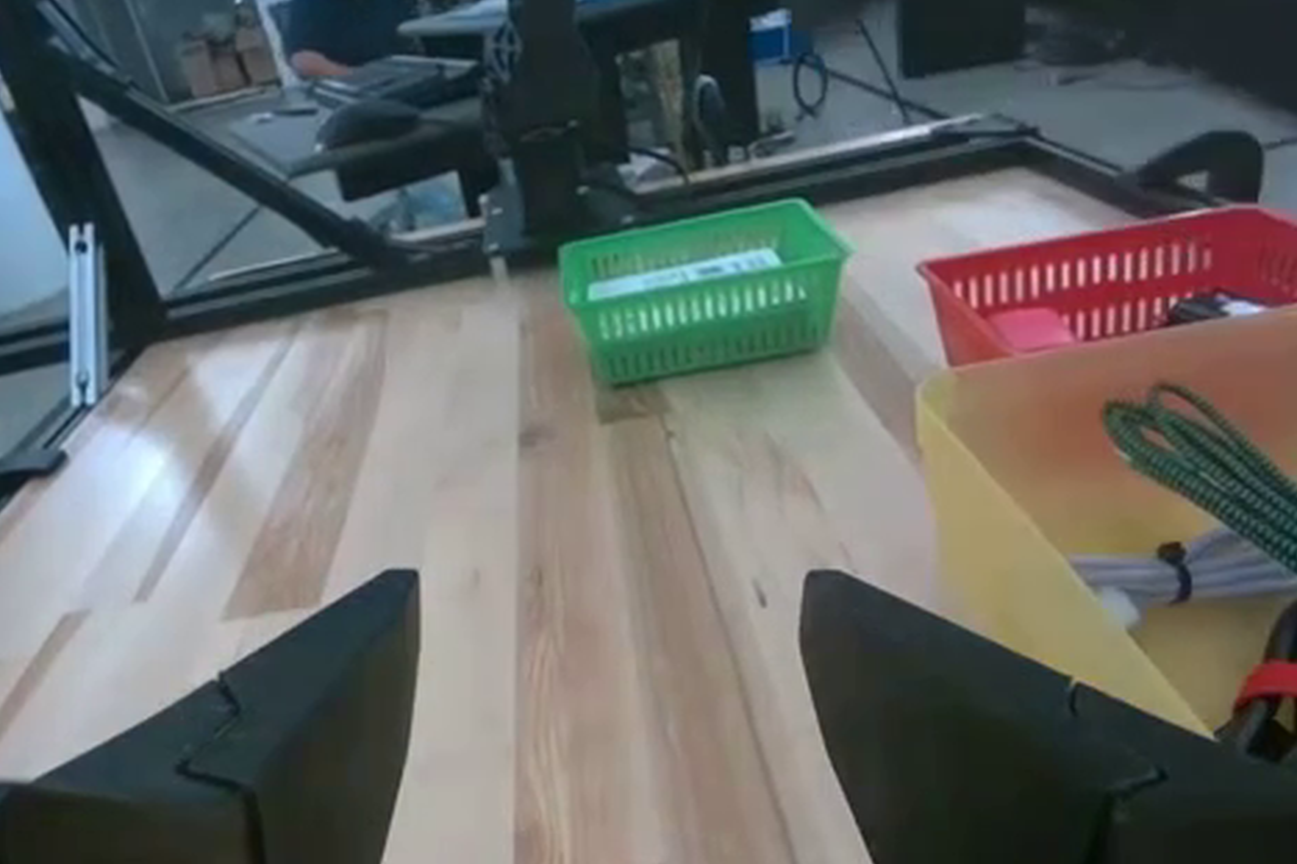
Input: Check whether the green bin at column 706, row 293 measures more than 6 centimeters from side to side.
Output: yes
